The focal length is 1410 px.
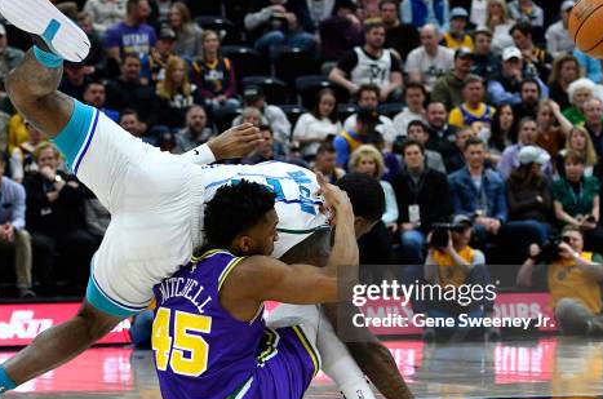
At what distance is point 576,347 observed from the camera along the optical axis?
13.6 metres

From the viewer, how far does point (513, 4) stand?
68.5 feet

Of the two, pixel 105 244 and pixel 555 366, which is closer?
pixel 105 244

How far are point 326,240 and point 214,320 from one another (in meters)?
0.86

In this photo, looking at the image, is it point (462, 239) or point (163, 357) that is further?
point (462, 239)

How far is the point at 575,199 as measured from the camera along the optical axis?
54.3 feet

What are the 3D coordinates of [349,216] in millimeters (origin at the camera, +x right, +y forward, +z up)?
(220, 6476, -77)

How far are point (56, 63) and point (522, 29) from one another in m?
13.4

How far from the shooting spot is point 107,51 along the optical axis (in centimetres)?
1762

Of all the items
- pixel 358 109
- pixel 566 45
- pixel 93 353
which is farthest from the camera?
pixel 566 45

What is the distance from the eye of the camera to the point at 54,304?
14.1 meters

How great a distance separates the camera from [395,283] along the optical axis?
602 inches

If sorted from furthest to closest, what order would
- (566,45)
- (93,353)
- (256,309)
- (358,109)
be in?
(566,45) → (358,109) → (93,353) → (256,309)

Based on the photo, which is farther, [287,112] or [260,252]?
[287,112]

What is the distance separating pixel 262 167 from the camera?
708 centimetres

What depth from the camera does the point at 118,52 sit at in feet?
57.6

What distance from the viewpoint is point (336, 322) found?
667cm

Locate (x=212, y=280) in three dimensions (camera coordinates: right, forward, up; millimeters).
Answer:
(-403, 6351, -368)

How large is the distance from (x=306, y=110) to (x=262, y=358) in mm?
11761

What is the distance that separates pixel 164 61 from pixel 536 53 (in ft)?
18.1

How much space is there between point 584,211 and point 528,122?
1265 millimetres

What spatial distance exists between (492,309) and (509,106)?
324 centimetres

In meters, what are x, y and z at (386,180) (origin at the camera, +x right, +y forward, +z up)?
(0.95, 15.77, 0.22)
